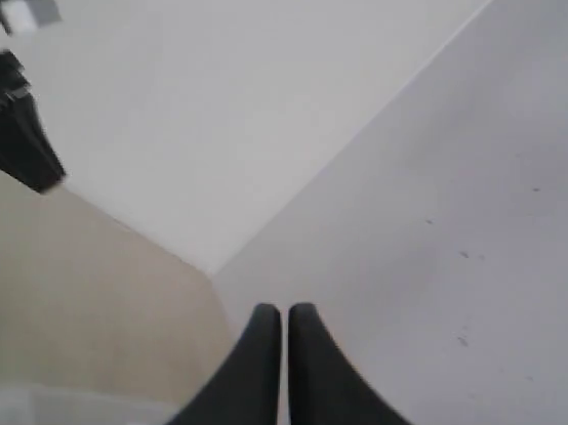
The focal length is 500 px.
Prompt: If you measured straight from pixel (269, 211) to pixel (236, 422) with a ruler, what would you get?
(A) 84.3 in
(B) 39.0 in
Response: (B)

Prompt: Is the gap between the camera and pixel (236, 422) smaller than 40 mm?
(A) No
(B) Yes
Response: (A)

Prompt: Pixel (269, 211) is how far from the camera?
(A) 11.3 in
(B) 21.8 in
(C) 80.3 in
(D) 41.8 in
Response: (D)

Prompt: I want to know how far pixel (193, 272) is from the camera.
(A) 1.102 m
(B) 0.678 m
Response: (A)

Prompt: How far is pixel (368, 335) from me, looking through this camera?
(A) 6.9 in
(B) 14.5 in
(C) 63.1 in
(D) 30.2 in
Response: (D)

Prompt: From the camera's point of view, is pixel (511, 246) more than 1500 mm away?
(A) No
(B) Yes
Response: (A)

